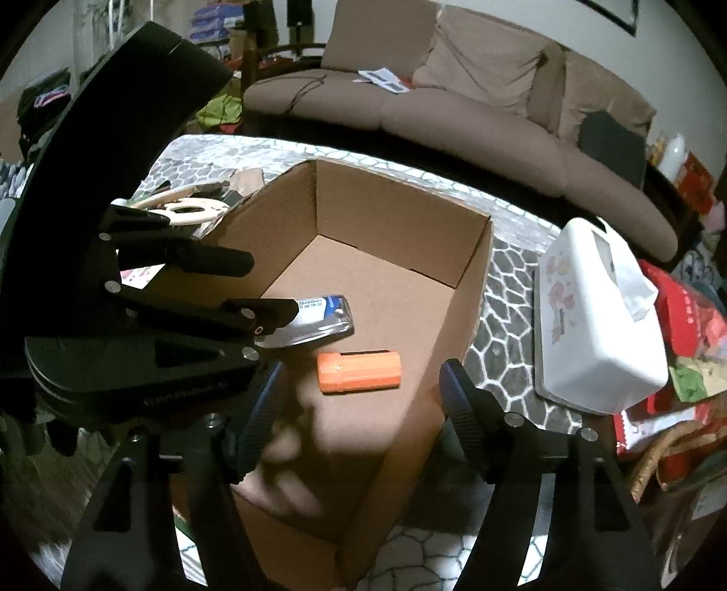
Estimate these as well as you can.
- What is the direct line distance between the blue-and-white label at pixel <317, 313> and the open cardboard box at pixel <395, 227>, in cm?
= 10.4
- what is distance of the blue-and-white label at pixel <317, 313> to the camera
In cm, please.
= 20.5
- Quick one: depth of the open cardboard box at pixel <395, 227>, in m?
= 0.244
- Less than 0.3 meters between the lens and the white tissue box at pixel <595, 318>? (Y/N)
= Y
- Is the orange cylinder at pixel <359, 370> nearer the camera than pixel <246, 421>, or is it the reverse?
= pixel <246, 421>
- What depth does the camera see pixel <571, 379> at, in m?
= 0.158
